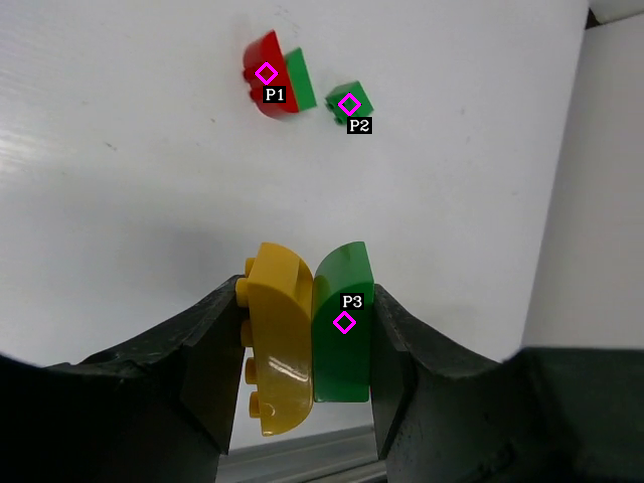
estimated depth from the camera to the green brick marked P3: 5 in
